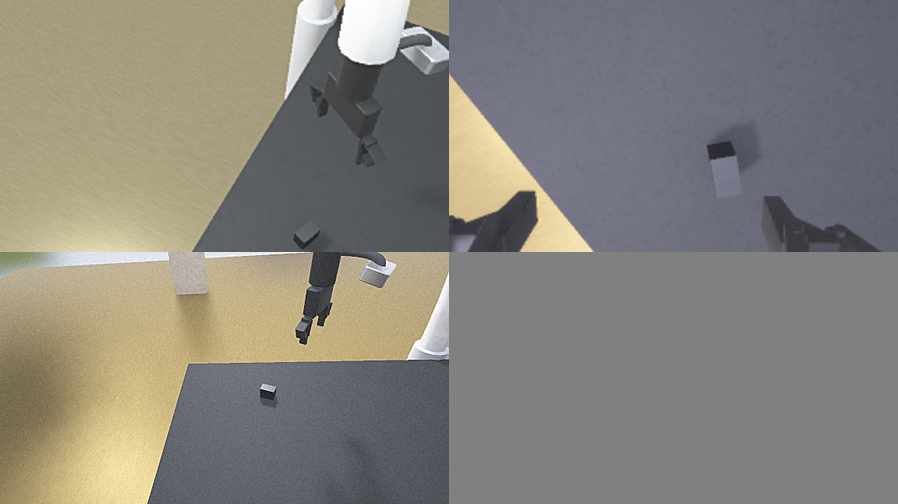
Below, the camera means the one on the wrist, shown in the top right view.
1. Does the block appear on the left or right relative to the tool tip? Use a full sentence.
To grasp the block, the jaws have to slide right.
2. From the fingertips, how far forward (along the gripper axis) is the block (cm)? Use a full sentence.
The approach-axis offset between the TCP and the block is 15.4 cm.
